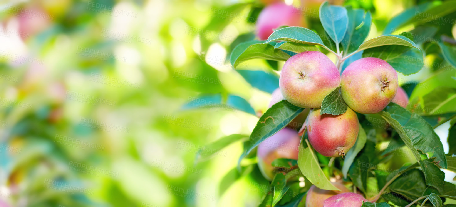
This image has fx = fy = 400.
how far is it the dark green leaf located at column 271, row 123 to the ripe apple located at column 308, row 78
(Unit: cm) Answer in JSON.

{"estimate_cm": 8.3}

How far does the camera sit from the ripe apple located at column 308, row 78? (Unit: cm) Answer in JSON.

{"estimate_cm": 44.3}

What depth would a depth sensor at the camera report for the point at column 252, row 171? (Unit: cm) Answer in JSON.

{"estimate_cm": 69.5}

